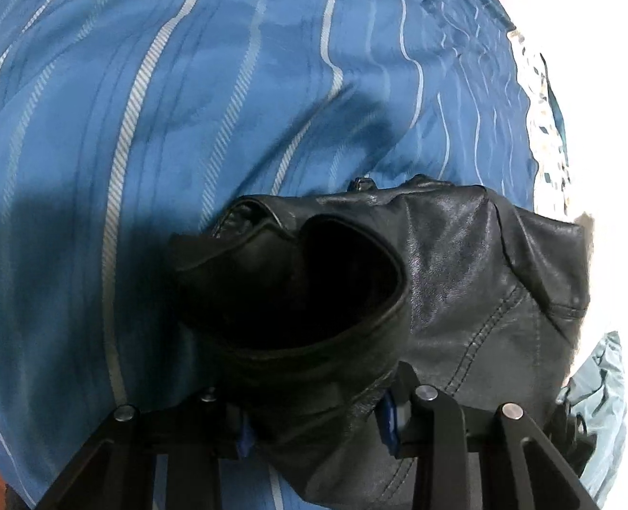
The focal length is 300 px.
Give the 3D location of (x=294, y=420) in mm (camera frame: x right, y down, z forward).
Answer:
(-6, 48, 76)

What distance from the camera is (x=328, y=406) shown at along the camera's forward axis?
0.241 ft

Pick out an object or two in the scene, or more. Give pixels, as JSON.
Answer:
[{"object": "blue striped bed", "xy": [169, 101]}]

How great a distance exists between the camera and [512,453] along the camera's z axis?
4.5 cm

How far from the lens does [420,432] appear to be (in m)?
0.07

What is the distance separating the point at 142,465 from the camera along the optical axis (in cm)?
5.4

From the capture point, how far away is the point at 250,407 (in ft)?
0.25

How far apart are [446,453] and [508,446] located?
17mm

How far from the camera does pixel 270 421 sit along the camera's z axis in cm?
7.7

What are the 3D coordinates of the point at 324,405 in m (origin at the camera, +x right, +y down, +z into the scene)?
(0.003, 0.041, 0.073)

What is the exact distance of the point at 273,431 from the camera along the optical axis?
7.9 centimetres

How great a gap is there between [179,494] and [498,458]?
7.5cm

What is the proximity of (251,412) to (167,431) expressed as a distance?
25mm

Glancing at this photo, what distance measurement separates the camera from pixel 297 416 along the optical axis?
75 millimetres
